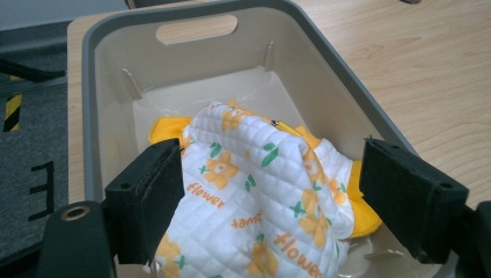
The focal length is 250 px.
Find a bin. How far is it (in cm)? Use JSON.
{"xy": [268, 64], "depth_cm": 30.3}
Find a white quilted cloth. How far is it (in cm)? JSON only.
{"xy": [261, 225], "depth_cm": 14.7}
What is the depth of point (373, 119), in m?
0.181
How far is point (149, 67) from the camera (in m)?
0.263
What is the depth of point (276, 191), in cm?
13.6
